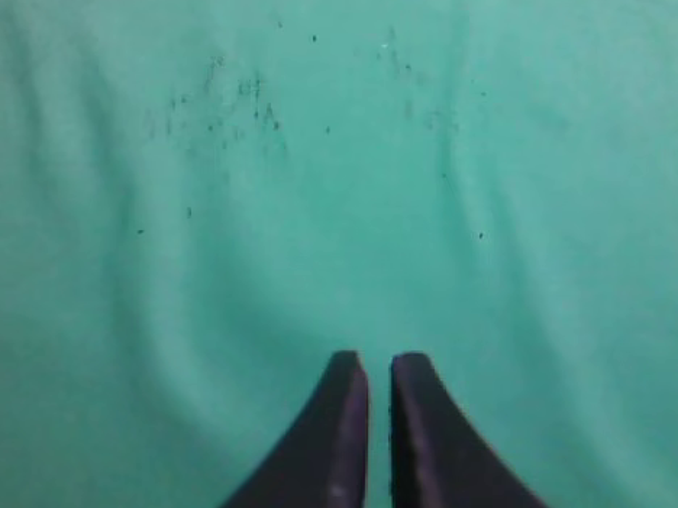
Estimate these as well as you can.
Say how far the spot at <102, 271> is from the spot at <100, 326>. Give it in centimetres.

The distance separating the spot at <102, 271> and the spot at <100, 326> is roughly 2.2 cm.

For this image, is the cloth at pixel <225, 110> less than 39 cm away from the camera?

yes

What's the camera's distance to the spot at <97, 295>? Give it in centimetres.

The camera is separated from the spot at <97, 295> by 29.4 cm.

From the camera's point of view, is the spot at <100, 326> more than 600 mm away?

no

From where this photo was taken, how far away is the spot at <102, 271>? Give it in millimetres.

From where the picture was taken, the spot at <102, 271> is about 296 mm away.

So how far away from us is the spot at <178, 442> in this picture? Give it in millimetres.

The camera is separated from the spot at <178, 442> by 281 mm.

